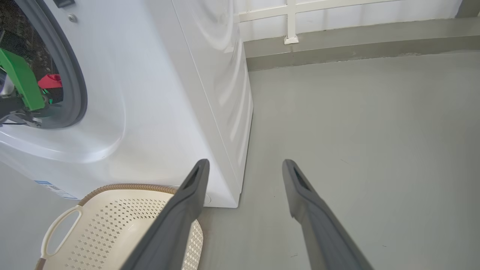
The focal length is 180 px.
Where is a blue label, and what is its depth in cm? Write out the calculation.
Position in the image: (53, 188)
Edges: (38, 180), (72, 199)
Span in pixels = √((72 - 38)² + (199 - 180)²) = 39 px
True span ≈ 10.8 cm
Distance from the camera = focal length · true span / span in pixels = 180 · 10.8 / 39 = 49.8 cm
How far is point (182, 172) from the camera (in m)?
0.35
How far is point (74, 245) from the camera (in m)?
0.38
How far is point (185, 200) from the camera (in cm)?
7.1
